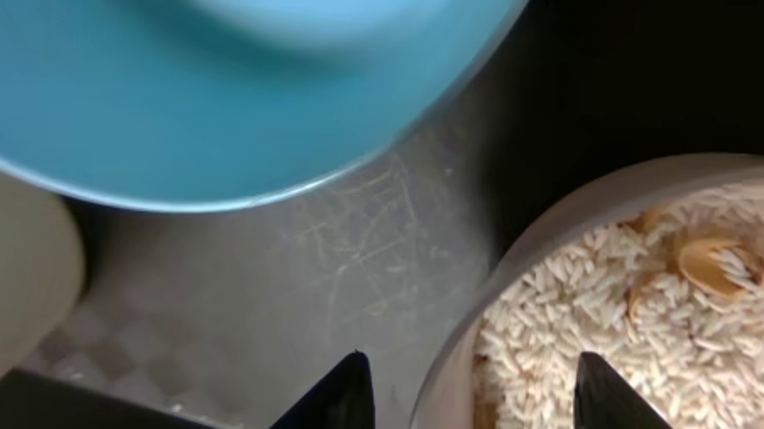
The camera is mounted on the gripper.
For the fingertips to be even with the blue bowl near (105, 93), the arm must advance 2.4 centimeters.
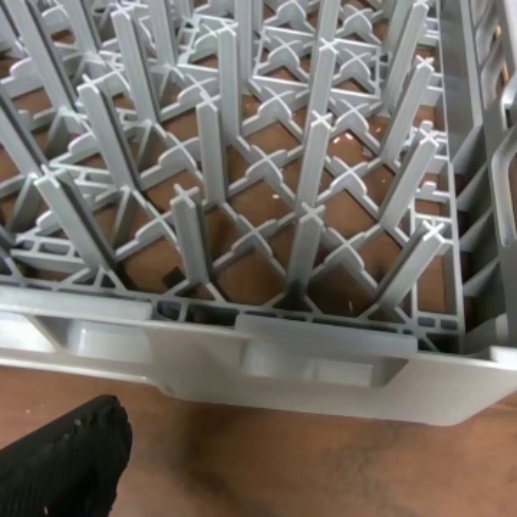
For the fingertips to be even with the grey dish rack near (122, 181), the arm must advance 18.5 centimeters.
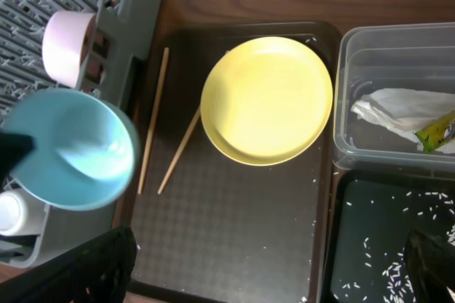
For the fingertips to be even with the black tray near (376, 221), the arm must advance 19.3 centimeters.
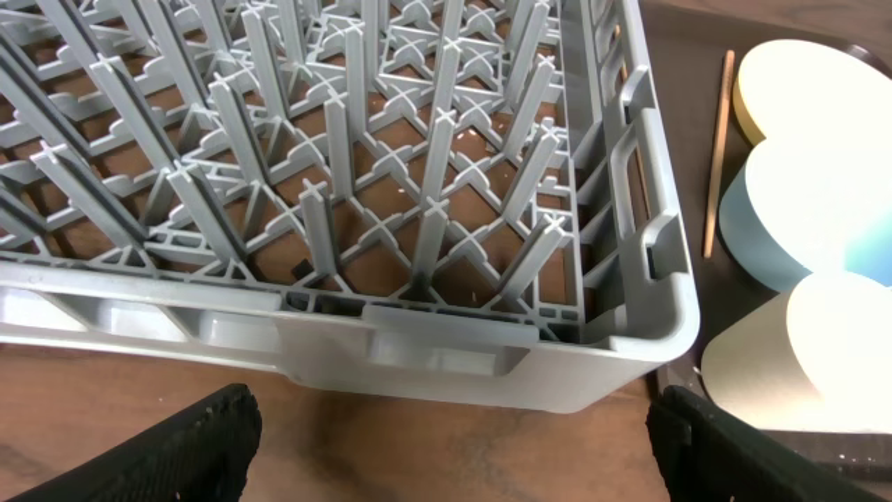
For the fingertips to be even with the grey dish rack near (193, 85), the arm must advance 22.2 centimeters.
